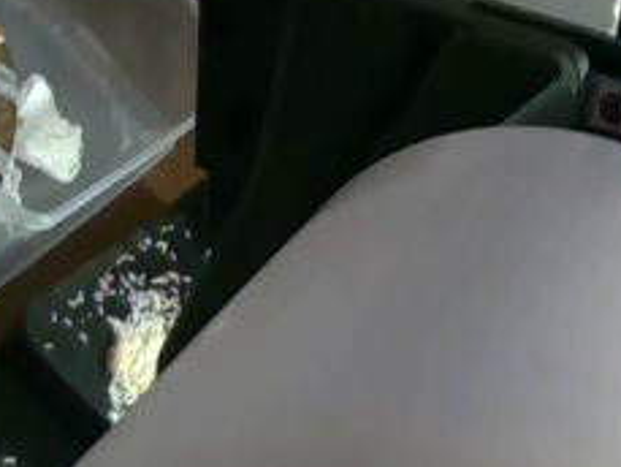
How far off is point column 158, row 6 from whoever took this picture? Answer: 713 millimetres
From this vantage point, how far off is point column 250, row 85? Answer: 179 millimetres
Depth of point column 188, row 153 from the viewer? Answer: 773 millimetres
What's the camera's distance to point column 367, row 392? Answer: 74 millimetres
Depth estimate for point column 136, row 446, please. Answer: 79 millimetres
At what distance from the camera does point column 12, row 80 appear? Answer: 612 millimetres
